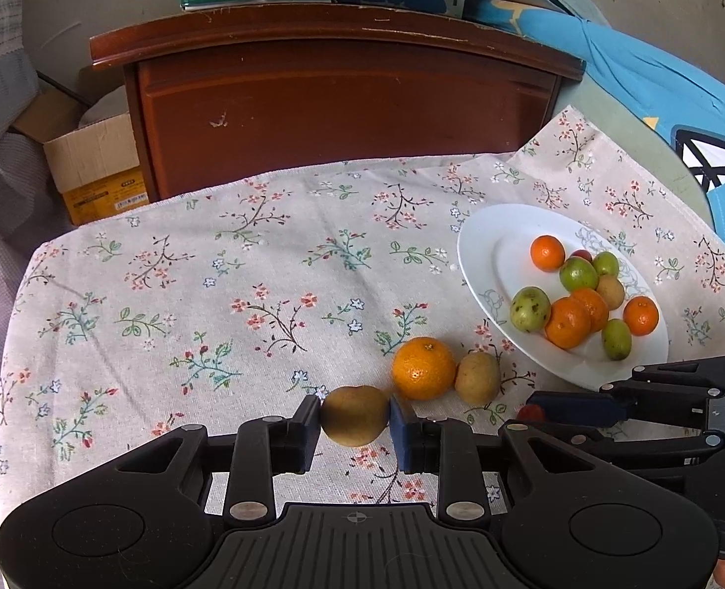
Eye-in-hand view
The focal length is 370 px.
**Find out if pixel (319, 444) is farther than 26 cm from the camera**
no

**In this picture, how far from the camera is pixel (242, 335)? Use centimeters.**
Depth: 21.3 cm.

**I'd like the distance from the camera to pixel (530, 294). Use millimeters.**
About 209 mm.

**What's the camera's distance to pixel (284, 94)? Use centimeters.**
It's 27.2 cm away.

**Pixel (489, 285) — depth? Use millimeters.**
249 mm.

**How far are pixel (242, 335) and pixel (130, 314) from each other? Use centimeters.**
8.4 cm or so.

